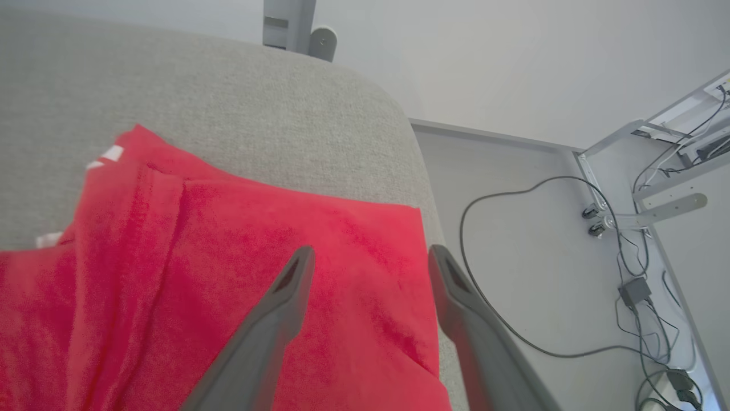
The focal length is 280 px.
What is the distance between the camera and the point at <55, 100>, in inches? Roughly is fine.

7 in

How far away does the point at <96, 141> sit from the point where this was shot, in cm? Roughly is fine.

18 cm

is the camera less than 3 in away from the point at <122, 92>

no

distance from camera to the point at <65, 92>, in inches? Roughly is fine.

7 in

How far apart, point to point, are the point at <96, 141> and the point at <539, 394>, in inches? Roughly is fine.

10 in

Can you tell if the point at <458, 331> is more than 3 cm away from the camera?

yes

